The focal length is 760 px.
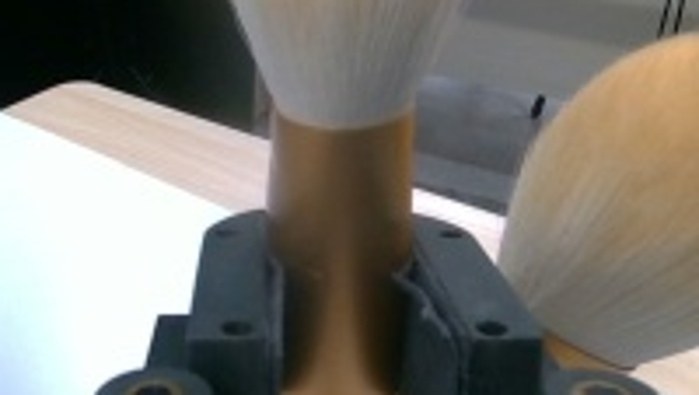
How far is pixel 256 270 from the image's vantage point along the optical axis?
3.46 inches

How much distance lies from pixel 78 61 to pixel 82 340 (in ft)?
4.166

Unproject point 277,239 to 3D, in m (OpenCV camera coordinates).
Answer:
(-0.009, 0.005, 0.093)

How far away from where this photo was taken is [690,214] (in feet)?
0.352

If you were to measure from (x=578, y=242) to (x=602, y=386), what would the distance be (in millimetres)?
44

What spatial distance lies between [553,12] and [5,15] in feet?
3.200

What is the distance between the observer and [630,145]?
111mm

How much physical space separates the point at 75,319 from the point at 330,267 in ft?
0.875

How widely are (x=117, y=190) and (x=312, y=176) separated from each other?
354 millimetres

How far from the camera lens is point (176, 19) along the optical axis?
1.402 m

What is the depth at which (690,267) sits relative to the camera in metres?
0.110

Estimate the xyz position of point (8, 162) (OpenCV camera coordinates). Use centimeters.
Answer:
(-21.1, -2.2, 45.0)

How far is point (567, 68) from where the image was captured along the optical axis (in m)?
1.444

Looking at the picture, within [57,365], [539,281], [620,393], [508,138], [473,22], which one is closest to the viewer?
[620,393]

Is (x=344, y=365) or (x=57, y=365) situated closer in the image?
(x=344, y=365)

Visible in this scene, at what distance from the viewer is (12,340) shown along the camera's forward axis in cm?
31.2

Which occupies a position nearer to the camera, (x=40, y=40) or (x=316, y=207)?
(x=316, y=207)

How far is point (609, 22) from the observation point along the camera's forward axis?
135.5 centimetres

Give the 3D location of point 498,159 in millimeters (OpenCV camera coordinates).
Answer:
(336, -86, 1804)

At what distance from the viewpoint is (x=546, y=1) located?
1.404 meters

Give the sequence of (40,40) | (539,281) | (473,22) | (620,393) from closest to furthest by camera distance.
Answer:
(620,393), (539,281), (40,40), (473,22)

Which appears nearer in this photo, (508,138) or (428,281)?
(428,281)

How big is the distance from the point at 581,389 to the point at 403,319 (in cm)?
2.5
